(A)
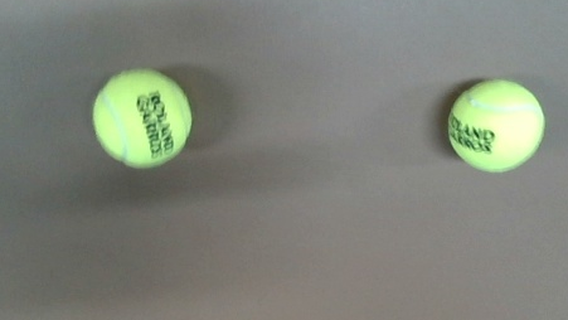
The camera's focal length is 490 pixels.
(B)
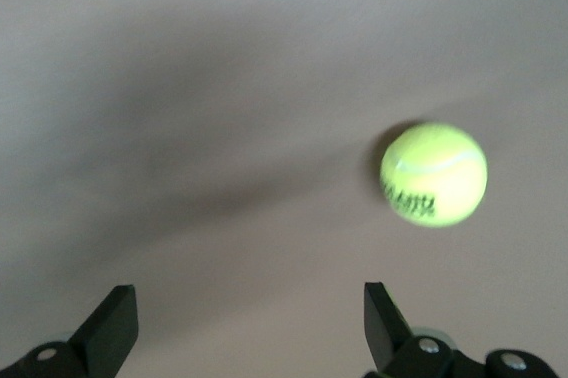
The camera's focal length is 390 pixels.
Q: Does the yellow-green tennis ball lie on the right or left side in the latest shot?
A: Right
